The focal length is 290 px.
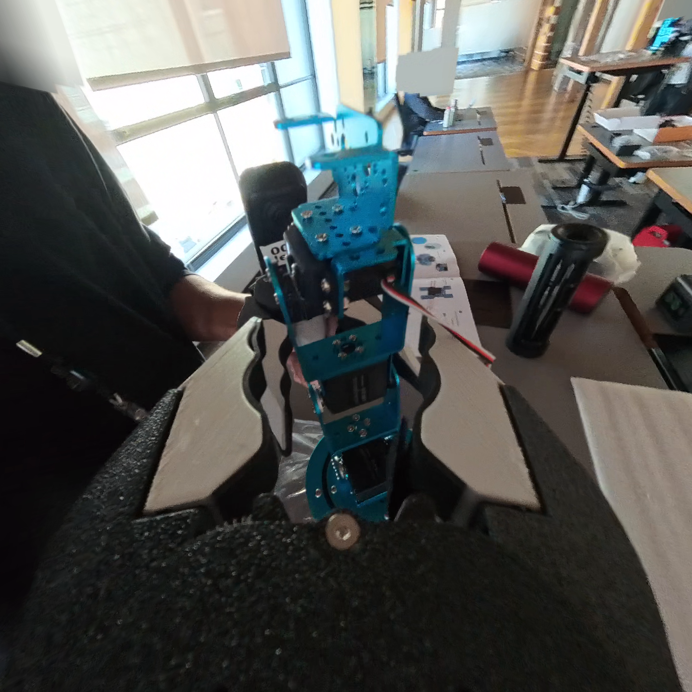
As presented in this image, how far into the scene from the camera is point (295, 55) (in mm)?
3389

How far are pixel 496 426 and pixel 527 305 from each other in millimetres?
384

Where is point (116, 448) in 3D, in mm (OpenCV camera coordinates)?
(-232, 103, 293)

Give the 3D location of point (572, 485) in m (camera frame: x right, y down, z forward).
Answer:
(0.049, 0.030, 0.062)

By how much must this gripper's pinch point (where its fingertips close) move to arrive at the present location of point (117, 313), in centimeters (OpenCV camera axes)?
(-22.6, -1.7, 13.6)

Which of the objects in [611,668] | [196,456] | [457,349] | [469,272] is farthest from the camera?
[469,272]

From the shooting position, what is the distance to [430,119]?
3579 mm

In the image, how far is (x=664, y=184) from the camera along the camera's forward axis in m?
1.54

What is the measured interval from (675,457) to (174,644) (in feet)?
1.56

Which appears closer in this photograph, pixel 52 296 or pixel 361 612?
pixel 361 612

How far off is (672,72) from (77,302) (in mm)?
4859

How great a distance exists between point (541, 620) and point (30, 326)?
0.34 meters

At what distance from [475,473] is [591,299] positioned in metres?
0.53

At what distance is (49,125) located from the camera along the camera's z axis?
0.813 feet

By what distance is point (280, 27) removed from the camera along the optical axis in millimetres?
2603

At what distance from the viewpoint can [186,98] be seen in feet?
6.71

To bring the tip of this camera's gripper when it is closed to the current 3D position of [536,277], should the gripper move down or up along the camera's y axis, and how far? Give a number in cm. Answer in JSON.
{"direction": "up", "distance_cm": 7.1}

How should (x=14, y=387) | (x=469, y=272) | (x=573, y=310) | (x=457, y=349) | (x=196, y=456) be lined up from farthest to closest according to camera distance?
(x=469, y=272) → (x=573, y=310) → (x=14, y=387) → (x=457, y=349) → (x=196, y=456)

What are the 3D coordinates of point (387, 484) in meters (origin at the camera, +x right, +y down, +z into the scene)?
(0.035, 0.117, 0.245)

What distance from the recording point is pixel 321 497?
257mm

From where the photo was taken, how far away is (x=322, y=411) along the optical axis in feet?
0.60

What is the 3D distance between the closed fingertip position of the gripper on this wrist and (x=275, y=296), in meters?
0.10

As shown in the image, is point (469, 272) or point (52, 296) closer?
point (52, 296)

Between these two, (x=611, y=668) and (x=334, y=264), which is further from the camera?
(x=334, y=264)

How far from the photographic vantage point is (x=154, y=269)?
36.9 cm

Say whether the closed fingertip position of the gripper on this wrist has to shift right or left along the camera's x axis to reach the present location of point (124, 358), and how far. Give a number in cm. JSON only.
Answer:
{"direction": "left", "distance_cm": 22.5}

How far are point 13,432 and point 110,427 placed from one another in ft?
0.23
